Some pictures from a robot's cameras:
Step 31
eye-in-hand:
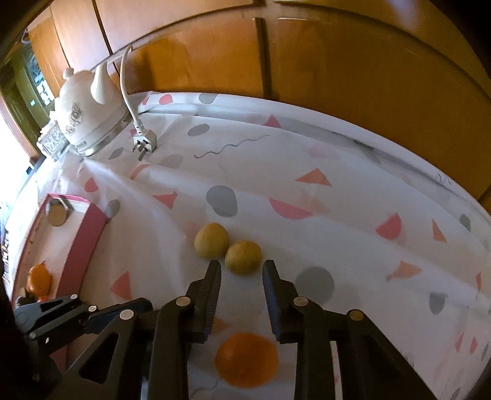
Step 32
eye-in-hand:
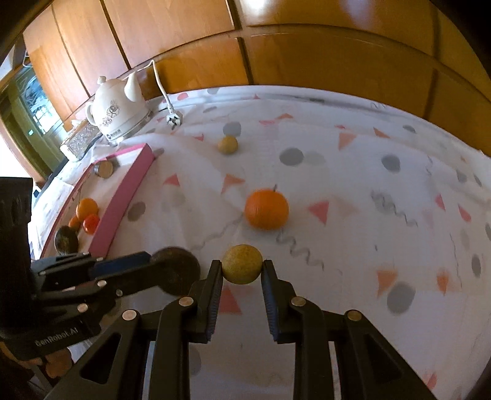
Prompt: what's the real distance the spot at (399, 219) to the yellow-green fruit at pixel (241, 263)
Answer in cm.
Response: 17.6 cm

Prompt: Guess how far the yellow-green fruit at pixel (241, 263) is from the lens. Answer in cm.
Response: 10.8 cm

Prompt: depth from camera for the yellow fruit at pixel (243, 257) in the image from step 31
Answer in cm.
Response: 12.6 cm

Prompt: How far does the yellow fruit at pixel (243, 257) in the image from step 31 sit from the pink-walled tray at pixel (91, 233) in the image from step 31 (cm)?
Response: 16.2 cm

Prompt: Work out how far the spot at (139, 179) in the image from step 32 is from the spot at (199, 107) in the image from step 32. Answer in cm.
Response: 23.6 cm

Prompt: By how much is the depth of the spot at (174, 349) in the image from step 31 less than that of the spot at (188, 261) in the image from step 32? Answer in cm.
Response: 9.9 cm

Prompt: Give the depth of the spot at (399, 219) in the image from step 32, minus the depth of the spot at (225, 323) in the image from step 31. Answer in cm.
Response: 2.9 cm

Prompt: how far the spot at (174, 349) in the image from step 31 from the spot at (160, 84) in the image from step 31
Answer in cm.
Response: 40.6 cm

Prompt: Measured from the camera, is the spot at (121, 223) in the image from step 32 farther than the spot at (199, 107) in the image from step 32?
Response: Nope

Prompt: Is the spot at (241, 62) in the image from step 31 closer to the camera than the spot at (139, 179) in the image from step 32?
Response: Yep

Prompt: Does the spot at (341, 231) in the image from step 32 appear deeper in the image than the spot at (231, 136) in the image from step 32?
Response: Nope

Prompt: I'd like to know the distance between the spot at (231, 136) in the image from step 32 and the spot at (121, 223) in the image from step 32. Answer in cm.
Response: 18.9 cm

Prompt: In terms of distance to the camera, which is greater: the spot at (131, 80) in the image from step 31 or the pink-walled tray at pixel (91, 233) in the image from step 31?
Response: The spot at (131, 80) in the image from step 31

